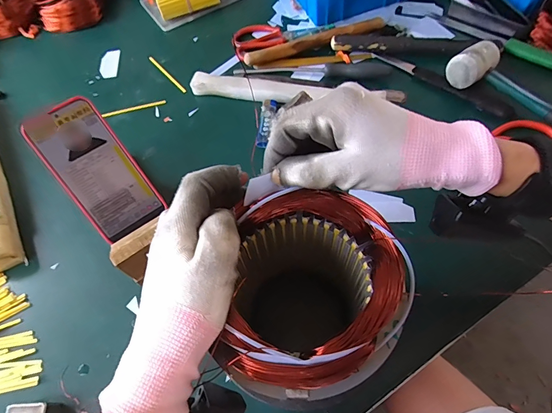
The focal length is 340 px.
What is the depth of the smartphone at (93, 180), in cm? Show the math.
Edge pixels: (49, 108), (139, 227)
True size across the line of sight: about 17.6 cm
Size in the image = sqrt((139 - 49)^2 + (227 - 108)^2) = 149 px
Depth = focal length * true size / size in the image = 340 * 17.6 / 149 = 40.2 cm
